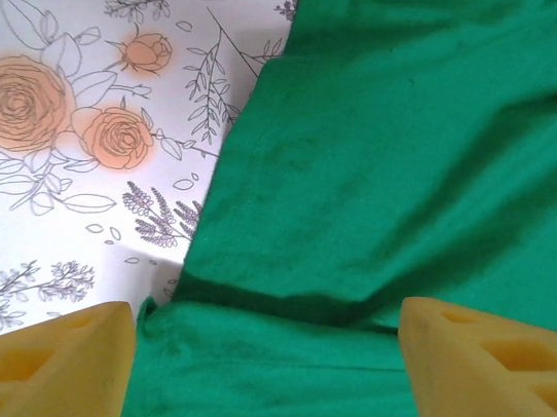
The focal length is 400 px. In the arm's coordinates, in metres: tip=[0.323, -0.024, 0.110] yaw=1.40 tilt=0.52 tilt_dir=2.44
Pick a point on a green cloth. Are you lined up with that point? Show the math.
Green cloth: pixel (403, 159)
Going straight down, the gripper lands at: (208, 244)
Error right in the picture: about 0.099 m
Error up in the picture: about 0.037 m
Picture right, in the arm's axes = (cos(yaw), sin(yaw)) = (cos(1.40), sin(1.40)) = (0.170, 0.985)
Picture up, in the arm's axes = (-sin(yaw), cos(yaw)) = (-0.985, 0.170)
Move = error right * picture right + error up * picture up = 0.099 * (0.170, 0.985) + 0.037 * (-0.985, 0.170) = (-0.020, 0.104) m
Goal = tip + move = (0.323, -0.024) + (-0.020, 0.104) = (0.303, 0.080) m
Length of the move = sqrt((-0.020)^2 + 0.104^2) = 0.106 m
Lined up (within 0.02 m)? 0.106 >= 0.02, so no
